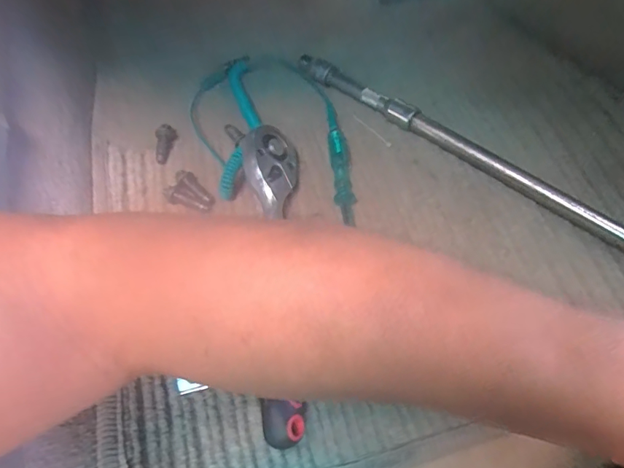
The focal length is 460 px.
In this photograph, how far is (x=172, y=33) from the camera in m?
0.42

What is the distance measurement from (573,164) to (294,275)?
1.032ft

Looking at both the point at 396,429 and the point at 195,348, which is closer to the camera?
the point at 195,348

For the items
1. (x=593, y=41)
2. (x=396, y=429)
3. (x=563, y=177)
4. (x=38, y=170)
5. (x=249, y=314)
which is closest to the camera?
(x=249, y=314)

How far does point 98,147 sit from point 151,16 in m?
0.12

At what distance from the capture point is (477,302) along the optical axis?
164 millimetres

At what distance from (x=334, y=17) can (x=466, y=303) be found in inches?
15.79

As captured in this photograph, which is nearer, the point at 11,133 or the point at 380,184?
the point at 11,133

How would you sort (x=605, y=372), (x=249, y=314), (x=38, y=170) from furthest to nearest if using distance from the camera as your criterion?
(x=38, y=170) → (x=249, y=314) → (x=605, y=372)

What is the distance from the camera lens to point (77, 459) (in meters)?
0.25

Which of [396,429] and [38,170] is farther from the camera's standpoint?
[38,170]

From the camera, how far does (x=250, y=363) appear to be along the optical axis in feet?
0.60

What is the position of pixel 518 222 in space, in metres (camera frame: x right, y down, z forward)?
(0.165, -0.009, 0.358)

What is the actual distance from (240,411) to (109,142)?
24.9 centimetres

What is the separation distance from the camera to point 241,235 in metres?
0.19

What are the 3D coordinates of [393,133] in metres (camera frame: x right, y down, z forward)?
(0.075, -0.093, 0.421)

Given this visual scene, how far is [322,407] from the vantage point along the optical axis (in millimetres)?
301

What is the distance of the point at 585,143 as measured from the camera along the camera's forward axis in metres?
0.39

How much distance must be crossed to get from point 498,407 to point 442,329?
0.110 feet

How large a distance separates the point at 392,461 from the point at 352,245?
167mm

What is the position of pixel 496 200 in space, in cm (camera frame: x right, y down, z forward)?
(15.2, -2.8, 36.9)

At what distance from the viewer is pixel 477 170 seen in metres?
0.38

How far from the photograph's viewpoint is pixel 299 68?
461 millimetres
